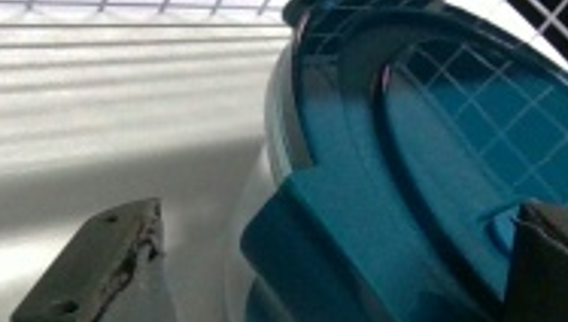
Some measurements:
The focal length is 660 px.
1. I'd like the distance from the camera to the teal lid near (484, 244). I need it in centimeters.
10.9 centimeters
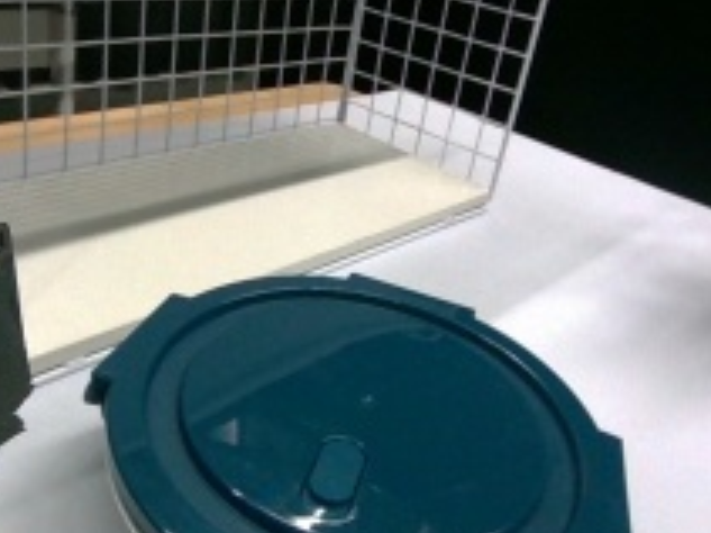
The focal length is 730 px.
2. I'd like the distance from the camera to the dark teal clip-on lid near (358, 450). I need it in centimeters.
19.9 centimeters
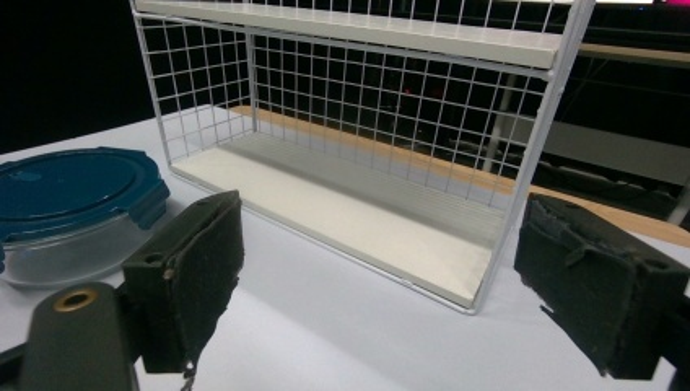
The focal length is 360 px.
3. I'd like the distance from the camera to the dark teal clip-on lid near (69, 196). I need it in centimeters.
27.5 centimeters
